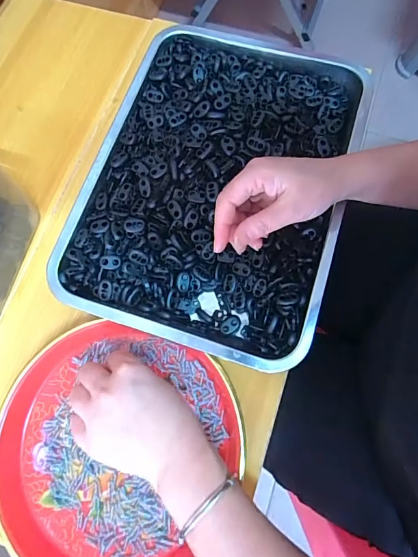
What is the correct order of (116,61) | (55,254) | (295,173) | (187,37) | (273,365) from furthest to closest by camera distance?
1. (116,61)
2. (187,37)
3. (55,254)
4. (273,365)
5. (295,173)

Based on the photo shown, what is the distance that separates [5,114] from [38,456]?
1.328ft

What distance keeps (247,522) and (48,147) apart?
1.475 feet

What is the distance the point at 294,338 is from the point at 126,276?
173mm

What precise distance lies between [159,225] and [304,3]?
1340 millimetres

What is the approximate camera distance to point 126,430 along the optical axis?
313mm

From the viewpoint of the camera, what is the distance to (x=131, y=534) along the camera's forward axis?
1.236 feet

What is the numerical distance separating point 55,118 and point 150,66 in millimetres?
148

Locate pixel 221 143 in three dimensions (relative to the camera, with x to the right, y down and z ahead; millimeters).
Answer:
(12, -145, 381)

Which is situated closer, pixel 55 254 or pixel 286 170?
pixel 286 170

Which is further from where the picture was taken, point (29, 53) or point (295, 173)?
point (29, 53)

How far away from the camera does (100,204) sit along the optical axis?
40.6 centimetres

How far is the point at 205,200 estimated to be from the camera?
1.242 feet

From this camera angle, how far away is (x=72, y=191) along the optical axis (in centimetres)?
44.8

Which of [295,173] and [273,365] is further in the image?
[273,365]

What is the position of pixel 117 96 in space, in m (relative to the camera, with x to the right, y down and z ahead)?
(-0.122, -0.247, 0.478)

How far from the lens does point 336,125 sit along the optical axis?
42.0 cm

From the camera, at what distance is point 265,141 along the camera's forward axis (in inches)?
15.28

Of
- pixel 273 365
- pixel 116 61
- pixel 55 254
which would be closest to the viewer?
pixel 273 365

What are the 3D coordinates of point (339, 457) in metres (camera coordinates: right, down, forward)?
(0.135, 0.177, 0.425)

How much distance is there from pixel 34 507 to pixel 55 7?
2.031 ft

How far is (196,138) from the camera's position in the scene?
38.6 cm

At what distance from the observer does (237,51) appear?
443 millimetres
